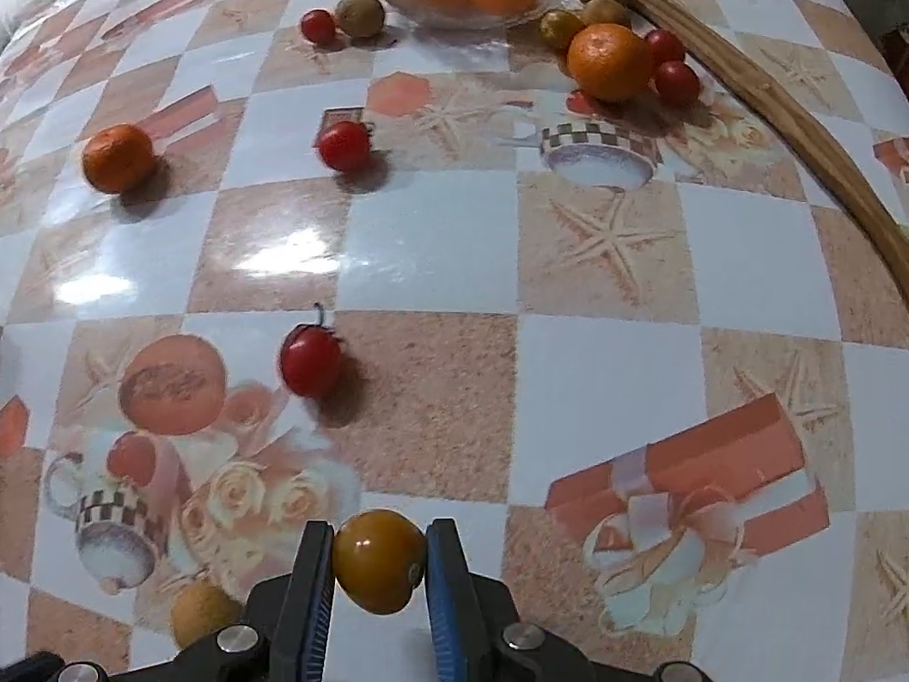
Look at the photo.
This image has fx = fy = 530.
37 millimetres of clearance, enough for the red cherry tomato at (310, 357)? yes
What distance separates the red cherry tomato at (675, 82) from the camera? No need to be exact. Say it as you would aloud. one hundred sixty-nine millimetres
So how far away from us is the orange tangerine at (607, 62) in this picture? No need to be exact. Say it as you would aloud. one hundred sixty-six millimetres
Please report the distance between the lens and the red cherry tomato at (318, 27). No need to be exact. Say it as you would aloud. two hundred twenty-six millimetres
